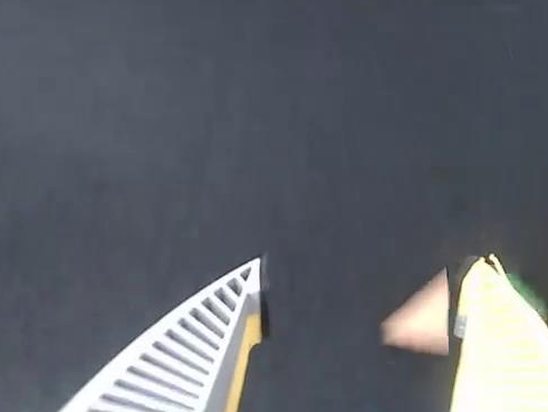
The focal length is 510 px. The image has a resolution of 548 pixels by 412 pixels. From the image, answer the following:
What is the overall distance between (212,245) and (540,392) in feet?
0.75

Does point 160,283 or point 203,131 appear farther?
point 203,131

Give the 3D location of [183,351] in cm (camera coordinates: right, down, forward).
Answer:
(-1.7, 2.7, 9.7)

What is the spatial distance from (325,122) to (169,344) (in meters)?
0.25

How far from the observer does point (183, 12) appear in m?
0.36

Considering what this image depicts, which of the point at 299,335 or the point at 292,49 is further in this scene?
the point at 292,49

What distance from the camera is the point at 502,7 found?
0.37 metres

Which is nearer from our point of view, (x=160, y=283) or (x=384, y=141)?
(x=160, y=283)

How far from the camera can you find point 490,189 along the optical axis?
31.2 cm

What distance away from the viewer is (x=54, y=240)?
296mm

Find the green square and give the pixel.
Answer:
[525, 293]

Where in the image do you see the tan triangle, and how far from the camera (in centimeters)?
[417,318], 28.1 centimeters

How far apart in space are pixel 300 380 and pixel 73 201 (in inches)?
6.55

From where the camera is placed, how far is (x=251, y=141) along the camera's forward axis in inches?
12.69

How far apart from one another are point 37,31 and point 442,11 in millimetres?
286

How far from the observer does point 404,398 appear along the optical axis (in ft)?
0.87

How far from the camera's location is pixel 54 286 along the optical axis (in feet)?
0.94

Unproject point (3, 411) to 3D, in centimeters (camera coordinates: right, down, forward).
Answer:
(-13.5, 10.3, 26.2)

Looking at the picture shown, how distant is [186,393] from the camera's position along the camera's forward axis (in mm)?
87
